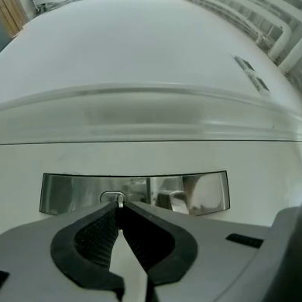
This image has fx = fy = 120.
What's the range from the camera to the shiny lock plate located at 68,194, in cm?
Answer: It's roughly 14.5 cm from the lens.
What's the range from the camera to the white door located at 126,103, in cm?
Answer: Close to 19.5 cm.
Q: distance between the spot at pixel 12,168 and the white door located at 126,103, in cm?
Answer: Around 27.0 cm.
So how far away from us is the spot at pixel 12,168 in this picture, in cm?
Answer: Close to 13.0 cm.
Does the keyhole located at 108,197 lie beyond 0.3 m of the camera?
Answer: No
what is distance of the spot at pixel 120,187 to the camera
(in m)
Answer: The spot at pixel 120,187 sits about 0.165 m away.
